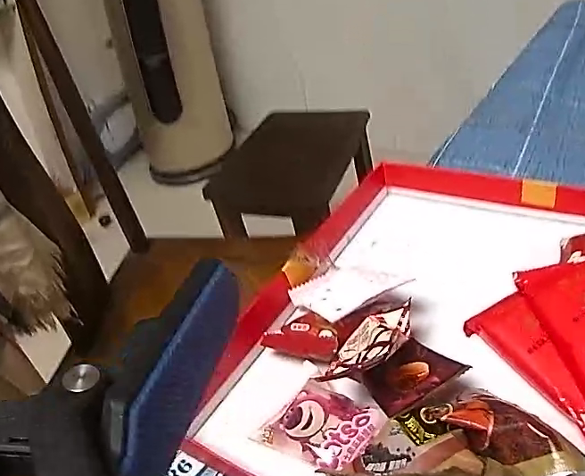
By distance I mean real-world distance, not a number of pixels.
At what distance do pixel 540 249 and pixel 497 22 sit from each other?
4.407ft

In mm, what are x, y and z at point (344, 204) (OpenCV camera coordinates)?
(36, -24, 383)

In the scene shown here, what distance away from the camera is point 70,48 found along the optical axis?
6.232ft

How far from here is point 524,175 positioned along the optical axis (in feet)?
1.365

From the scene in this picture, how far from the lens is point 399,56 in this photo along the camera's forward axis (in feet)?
5.588

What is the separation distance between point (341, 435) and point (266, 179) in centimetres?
86.3

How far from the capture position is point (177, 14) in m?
1.778

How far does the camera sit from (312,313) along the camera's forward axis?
0.315 m

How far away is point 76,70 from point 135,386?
2.130 meters

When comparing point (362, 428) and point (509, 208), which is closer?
point (362, 428)

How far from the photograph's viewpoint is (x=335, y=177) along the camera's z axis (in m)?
1.044

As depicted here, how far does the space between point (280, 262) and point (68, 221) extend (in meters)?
0.323

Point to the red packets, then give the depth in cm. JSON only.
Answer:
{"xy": [569, 351], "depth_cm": 23.7}

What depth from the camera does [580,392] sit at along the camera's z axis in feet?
0.754

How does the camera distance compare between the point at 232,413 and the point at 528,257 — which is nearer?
the point at 232,413

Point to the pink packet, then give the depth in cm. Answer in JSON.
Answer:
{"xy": [324, 427], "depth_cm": 24.9}

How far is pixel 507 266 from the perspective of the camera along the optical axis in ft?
1.097

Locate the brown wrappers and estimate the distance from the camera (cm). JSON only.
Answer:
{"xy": [444, 449], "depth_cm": 19.5}

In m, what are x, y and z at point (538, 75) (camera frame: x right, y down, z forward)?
(0.276, -0.179, 0.556)

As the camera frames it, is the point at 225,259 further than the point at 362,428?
Yes
